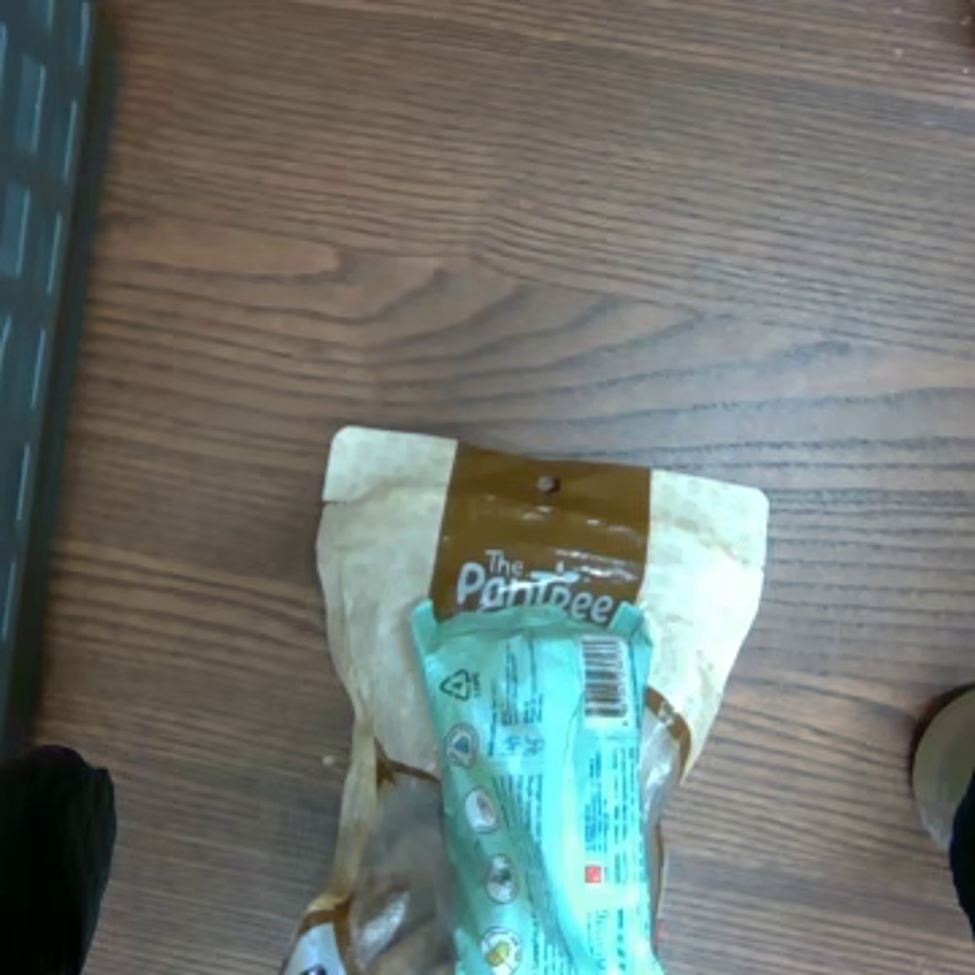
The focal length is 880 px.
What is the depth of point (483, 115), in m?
0.317
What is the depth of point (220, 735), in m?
0.316
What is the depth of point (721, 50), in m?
0.316
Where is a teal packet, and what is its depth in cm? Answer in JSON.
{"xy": [534, 675], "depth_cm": 26.5}
